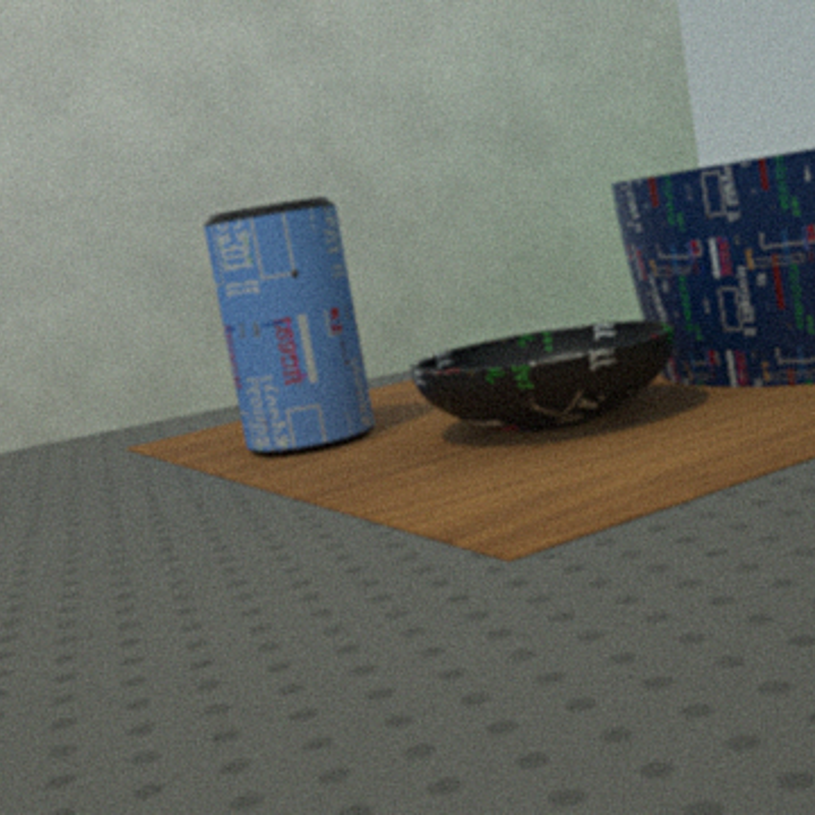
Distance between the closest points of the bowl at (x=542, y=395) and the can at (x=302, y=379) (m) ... 0.035
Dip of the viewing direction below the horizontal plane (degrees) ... 8
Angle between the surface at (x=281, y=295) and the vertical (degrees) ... 0
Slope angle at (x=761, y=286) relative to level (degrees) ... 83
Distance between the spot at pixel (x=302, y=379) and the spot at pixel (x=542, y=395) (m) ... 0.133
